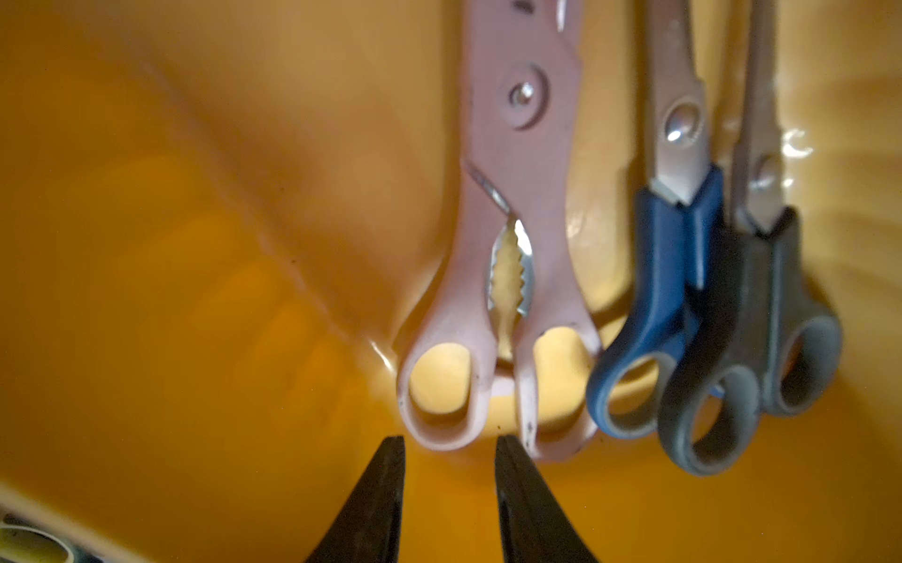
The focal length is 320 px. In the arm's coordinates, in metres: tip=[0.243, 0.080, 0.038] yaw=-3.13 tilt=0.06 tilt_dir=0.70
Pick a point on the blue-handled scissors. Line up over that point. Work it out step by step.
Blue-handled scissors: pixel (681, 200)
Where the gripper would land: (450, 391)
Offset right in the image ≈ 0.060 m
Offset up in the image ≈ 0.067 m
Image right, in the arm's axes = (cos(yaw), sin(yaw)) = (cos(-3.13), sin(-3.13)) = (-1.000, -0.012)
Image up, in the arm's axes = (-sin(yaw), cos(yaw)) = (0.012, -1.000)
Move = offset right * image right + offset up * image up = 0.060 * (-1.000, -0.012) + 0.067 * (0.012, -1.000) = (-0.059, -0.068) m
Target = tip + move = (0.243, 0.080) + (-0.059, -0.068) = (0.184, 0.012) m
Distance to move = sqrt((-0.059)^2 + (-0.068)^2) = 0.090 m
Lined up to begin with (within 0.02 m)? 0.090 >= 0.02, so no
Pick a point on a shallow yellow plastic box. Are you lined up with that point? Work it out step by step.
Shallow yellow plastic box: pixel (229, 141)
Where the gripper would land: (450, 391)
Offset right in the image ≈ -0.056 m
Offset up in the image ≈ 0.080 m
Image right, in the arm's axes = (cos(yaw), sin(yaw)) = (cos(-3.13), sin(-3.13)) = (-1.000, -0.012)
Image up, in the arm's axes = (-sin(yaw), cos(yaw)) = (0.012, -1.000)
Move = offset right * image right + offset up * image up = -0.056 * (-1.000, -0.012) + 0.080 * (0.012, -1.000) = (0.057, -0.079) m
Target = tip + move = (0.243, 0.080) + (0.057, -0.079) = (0.300, 0.001) m
Distance to move = sqrt(0.057^2 + (-0.079)^2) = 0.097 m
Lined up (within 0.02 m)? 0.097 >= 0.02, so no
